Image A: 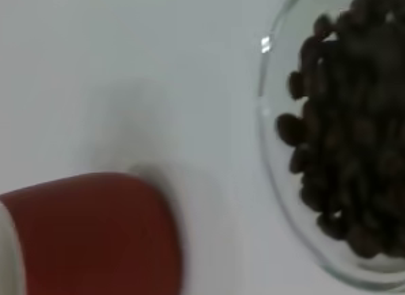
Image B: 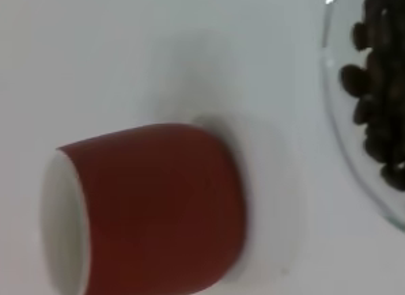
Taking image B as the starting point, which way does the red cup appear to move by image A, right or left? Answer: left
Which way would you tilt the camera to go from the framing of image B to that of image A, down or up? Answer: up
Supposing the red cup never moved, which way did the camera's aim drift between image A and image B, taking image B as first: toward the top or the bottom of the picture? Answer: the top
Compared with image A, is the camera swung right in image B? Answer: no
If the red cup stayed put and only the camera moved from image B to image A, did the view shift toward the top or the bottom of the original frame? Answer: the top
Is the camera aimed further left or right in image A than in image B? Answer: right
